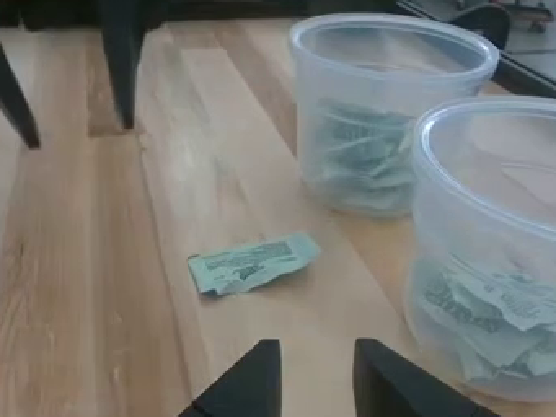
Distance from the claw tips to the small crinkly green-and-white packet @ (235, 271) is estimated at 154 mm.
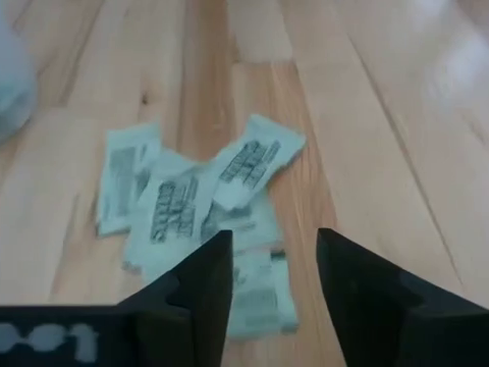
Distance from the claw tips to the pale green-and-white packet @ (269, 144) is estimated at 86 mm.
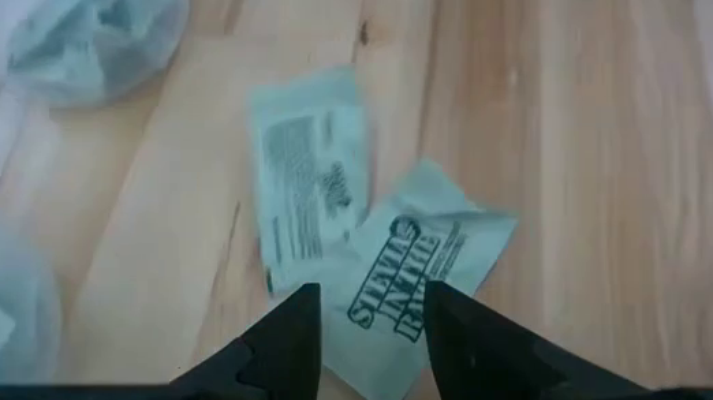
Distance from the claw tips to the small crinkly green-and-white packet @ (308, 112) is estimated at 66 mm.
